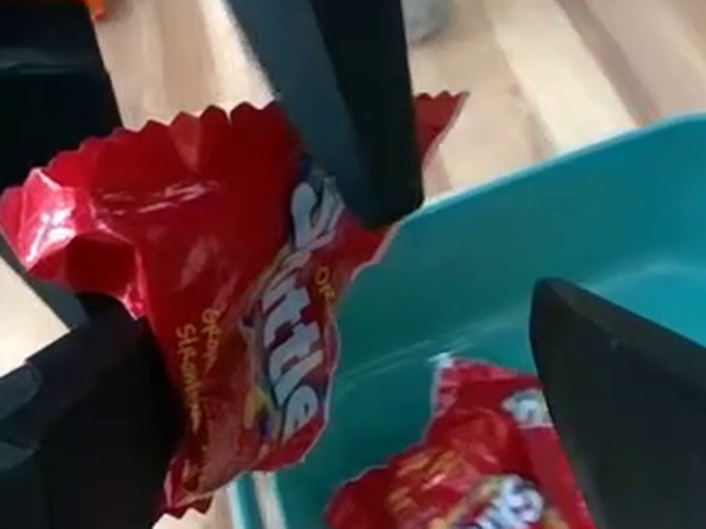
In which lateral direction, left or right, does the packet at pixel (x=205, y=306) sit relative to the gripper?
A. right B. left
B
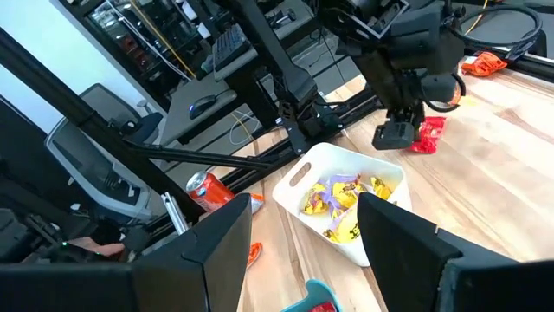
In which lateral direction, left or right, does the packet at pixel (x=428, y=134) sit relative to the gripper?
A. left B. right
B
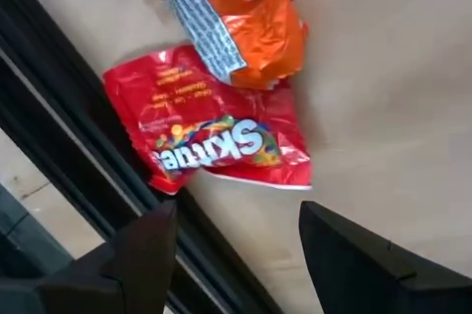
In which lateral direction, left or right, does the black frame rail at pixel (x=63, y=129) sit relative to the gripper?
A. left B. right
A
